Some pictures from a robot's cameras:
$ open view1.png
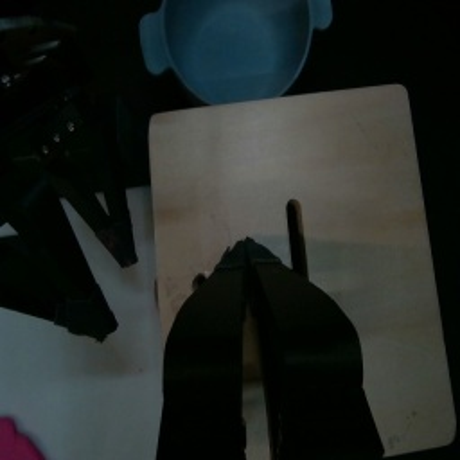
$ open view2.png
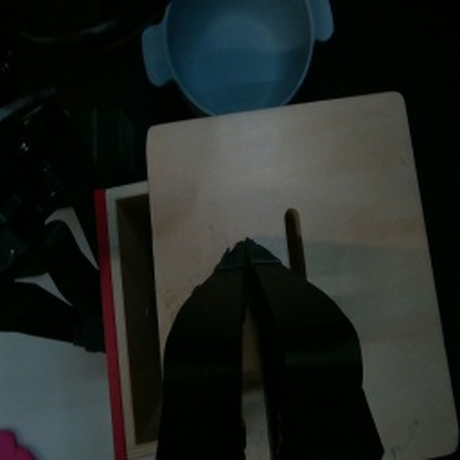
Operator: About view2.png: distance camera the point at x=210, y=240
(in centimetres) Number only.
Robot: 13.2
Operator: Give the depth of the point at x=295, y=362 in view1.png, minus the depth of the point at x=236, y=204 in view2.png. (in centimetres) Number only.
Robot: -6.2
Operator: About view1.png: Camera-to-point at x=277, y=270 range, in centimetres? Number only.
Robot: 10.8
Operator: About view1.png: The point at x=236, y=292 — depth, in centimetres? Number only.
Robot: 9.6
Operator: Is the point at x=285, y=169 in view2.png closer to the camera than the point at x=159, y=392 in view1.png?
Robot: Yes.
